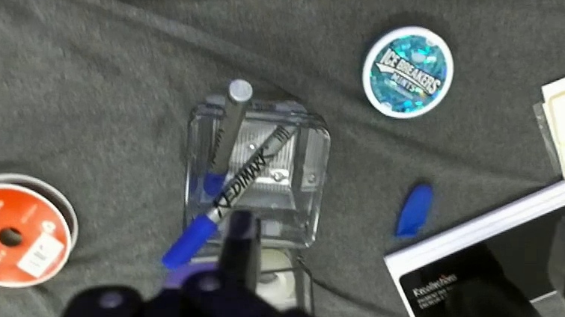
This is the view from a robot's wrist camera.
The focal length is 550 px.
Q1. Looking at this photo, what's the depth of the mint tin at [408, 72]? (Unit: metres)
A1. Somewhere near 0.465 m.

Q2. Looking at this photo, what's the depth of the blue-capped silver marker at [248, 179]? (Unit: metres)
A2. Somewhere near 0.419 m.

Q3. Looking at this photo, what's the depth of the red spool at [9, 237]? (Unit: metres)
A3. Somewhere near 0.481 m.

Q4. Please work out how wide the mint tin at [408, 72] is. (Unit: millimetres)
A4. I'd estimate 78 mm.

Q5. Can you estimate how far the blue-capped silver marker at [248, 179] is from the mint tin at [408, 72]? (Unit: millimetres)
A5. Somewhere around 165 mm.

